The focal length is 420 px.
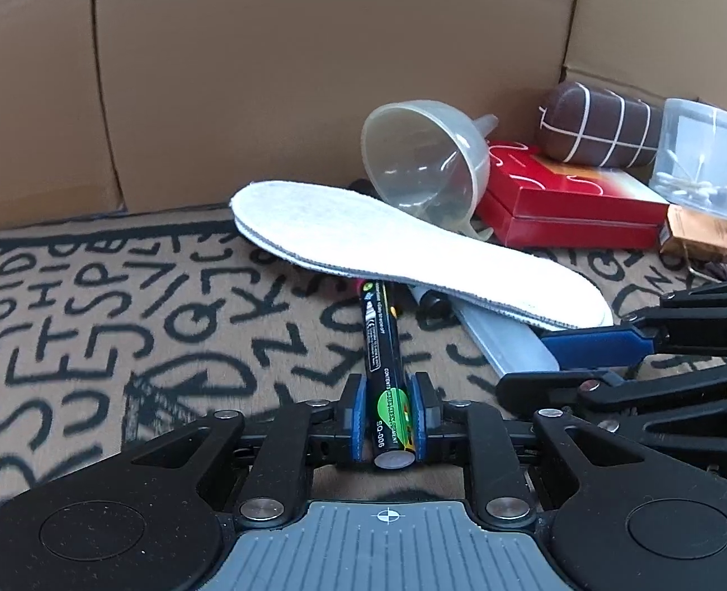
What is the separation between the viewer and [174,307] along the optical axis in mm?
208

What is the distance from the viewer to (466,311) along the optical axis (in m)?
0.21

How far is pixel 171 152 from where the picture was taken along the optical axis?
0.845 feet

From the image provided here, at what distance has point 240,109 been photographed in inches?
9.85

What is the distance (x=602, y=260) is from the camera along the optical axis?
25.8cm

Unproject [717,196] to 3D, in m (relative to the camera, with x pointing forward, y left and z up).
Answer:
(0.240, -0.285, 0.079)

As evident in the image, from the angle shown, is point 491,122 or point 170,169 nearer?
point 170,169

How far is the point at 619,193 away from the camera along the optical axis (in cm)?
24.3

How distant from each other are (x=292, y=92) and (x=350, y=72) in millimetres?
41

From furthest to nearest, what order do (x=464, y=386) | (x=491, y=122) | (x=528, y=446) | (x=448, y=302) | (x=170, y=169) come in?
(x=491, y=122) → (x=170, y=169) → (x=448, y=302) → (x=464, y=386) → (x=528, y=446)

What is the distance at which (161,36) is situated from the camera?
0.20 meters

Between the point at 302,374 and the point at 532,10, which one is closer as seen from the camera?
the point at 302,374

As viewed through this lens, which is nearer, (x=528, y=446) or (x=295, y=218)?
(x=528, y=446)

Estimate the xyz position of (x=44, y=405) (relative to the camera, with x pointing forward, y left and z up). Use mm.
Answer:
(147, 148, -51)

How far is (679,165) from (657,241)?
0.218 ft

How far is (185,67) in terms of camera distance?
221mm

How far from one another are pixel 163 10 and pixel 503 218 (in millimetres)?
254

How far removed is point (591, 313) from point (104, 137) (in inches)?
12.82

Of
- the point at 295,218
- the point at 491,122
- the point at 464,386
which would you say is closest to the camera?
the point at 464,386

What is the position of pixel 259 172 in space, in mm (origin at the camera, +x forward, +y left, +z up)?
(284, 75, 87)

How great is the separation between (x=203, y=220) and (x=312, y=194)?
8.2cm

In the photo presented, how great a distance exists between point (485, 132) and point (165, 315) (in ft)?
0.82

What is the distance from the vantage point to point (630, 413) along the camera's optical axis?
0.361 feet
